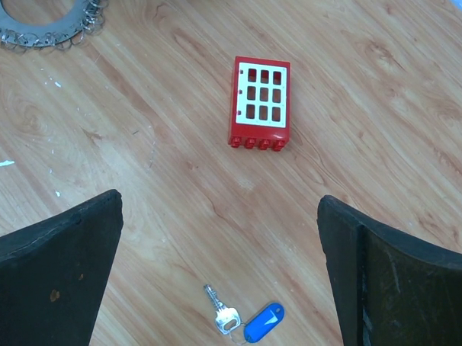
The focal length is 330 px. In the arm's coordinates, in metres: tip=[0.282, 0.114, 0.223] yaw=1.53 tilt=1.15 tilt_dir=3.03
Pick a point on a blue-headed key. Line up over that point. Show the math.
Blue-headed key: at (261, 325)
Spot straight below the gripper: (198, 230)
Gap right in the picture ≈ 0.065 m
Gap up in the picture ≈ -0.093 m
Picture right, in the arm's axes = (cos(yaw), sin(yaw)) = (cos(1.53), sin(1.53)) = (0.041, 0.999)
Picture up, in the arm's axes = (-sin(yaw), cos(yaw)) = (-0.999, 0.041)
Move = gap right × picture right + gap up × picture up = 0.065 × (0.041, 0.999) + (-0.093) × (-0.999, 0.041) = (0.096, 0.061) m
Goal = tip + move = (0.282, 0.114) + (0.096, 0.061) = (0.378, 0.175) m
Length of the move = √(0.096² + 0.061²) = 0.114 m
Already lined up (within 0.02 m)? 0.114 ≥ 0.02, so no
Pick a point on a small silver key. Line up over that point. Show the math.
Small silver key: at (227, 319)
Spot straight below the gripper: (198, 230)
Gap right in the picture ≈ 0.032 m
Gap up in the picture ≈ -0.089 m
Picture right, in the arm's axes = (cos(yaw), sin(yaw)) = (cos(1.53), sin(1.53)) = (0.041, 0.999)
Picture up, in the arm's axes = (-sin(yaw), cos(yaw)) = (-0.999, 0.041)
Move = gap right × picture right + gap up × picture up = 0.032 × (0.041, 0.999) + (-0.089) × (-0.999, 0.041) = (0.090, 0.028) m
Goal = tip + move = (0.282, 0.114) + (0.090, 0.028) = (0.372, 0.142) m
Length of the move = √(0.090² + 0.028²) = 0.094 m
Already lined up (within 0.02 m)? 0.094 ≥ 0.02, so no
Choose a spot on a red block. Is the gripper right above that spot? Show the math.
Red block: at (258, 129)
Spot straight below the gripper: (198, 230)
Gap right in the picture ≈ 0.060 m
Gap up in the picture ≈ 0.105 m
Picture right, in the arm's axes = (cos(yaw), sin(yaw)) = (cos(1.53), sin(1.53)) = (0.041, 0.999)
Picture up, in the arm's axes = (-sin(yaw), cos(yaw)) = (-0.999, 0.041)
Move = gap right × picture right + gap up × picture up = 0.060 × (0.041, 0.999) + 0.105 × (-0.999, 0.041) = (-0.102, 0.064) m
Goal = tip + move = (0.282, 0.114) + (-0.102, 0.064) = (0.180, 0.178) m
Length of the move = √((-0.102)² + 0.064²) = 0.120 m
Lined up (within 0.02 m)? 0.120 ≥ 0.02, so no
